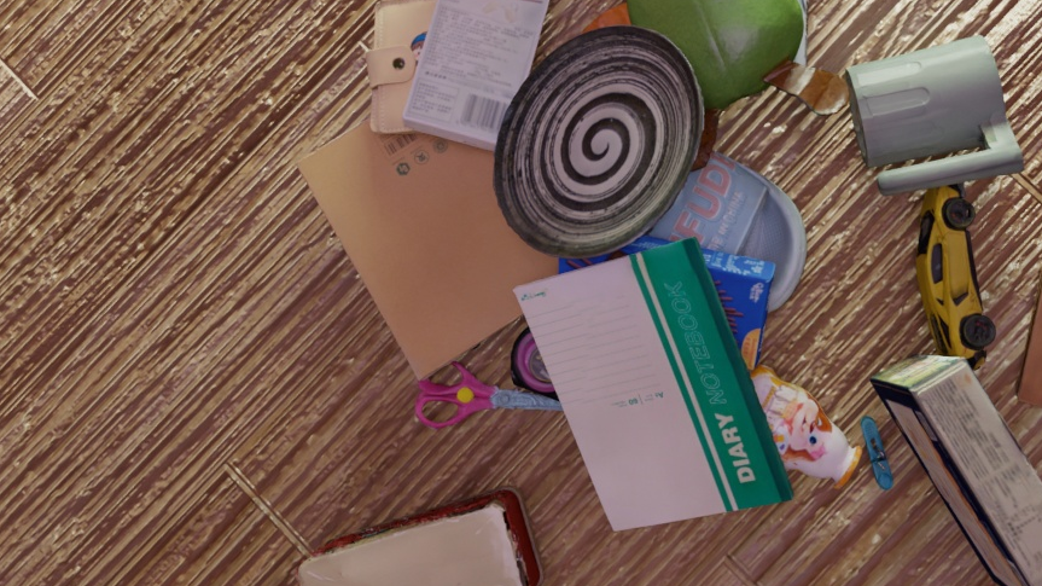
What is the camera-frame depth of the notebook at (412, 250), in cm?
87.5
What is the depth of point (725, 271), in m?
0.804
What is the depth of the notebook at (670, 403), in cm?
81.1
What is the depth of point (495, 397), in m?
0.865
